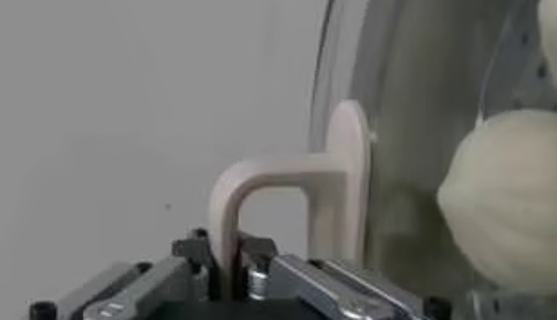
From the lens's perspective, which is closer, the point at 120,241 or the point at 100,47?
the point at 100,47

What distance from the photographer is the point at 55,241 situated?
0.51 meters

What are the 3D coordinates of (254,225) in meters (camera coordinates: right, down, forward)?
(-0.024, 0.057, 0.543)

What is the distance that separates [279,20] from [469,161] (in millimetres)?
275

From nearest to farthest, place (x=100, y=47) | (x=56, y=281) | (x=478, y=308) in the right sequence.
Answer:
1. (x=478, y=308)
2. (x=100, y=47)
3. (x=56, y=281)

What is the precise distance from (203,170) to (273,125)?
0.07 metres

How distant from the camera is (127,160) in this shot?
50.8 centimetres

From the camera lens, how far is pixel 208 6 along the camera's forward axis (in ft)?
1.62

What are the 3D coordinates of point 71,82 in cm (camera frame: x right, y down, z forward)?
(-17.7, -6.6, 48.5)

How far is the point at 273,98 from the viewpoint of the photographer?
20.47 inches

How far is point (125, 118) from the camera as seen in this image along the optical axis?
1.641 ft

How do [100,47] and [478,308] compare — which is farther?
[100,47]

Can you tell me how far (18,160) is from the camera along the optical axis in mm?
490

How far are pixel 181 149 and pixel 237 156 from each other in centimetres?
5.0

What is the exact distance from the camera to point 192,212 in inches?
20.80

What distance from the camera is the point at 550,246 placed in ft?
0.82

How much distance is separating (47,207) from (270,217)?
19.7cm

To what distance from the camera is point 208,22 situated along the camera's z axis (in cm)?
49.7

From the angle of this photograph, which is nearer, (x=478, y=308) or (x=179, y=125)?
(x=478, y=308)

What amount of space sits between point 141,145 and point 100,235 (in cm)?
8.9

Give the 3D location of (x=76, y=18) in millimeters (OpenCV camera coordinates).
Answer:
(-170, -118, 475)

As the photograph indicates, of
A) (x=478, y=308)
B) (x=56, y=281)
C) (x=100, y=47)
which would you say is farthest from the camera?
(x=56, y=281)
